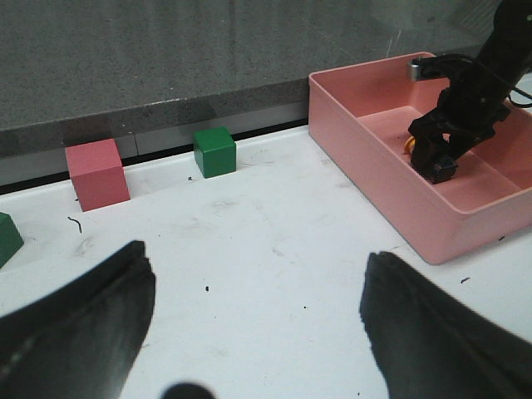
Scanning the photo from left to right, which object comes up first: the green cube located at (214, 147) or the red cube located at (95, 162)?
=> the red cube
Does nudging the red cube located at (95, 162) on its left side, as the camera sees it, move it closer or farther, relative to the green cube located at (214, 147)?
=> closer
